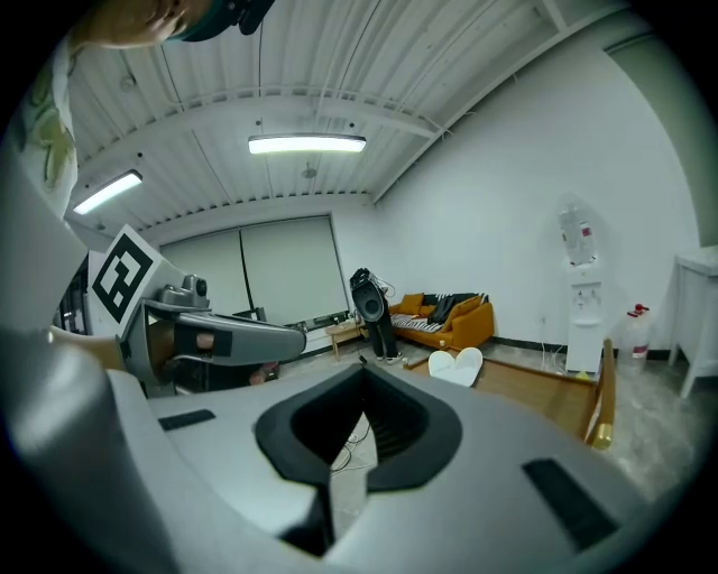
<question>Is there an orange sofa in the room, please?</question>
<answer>Yes, there is an orange sofa against the wall.</answer>
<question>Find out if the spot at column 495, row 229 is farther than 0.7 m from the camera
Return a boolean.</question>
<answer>True</answer>
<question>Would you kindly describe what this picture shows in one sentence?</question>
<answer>A fisheye view over a grey and black gripper shows a white-walled room with a sofa, a water dispenser, a wooden-topped table with a white heart-shaped object, and another gripper device bearing a black-and-white marker.</answer>
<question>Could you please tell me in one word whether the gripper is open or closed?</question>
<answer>Closed</answer>
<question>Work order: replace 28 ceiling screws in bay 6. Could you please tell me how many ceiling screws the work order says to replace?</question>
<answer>28 screws</answer>
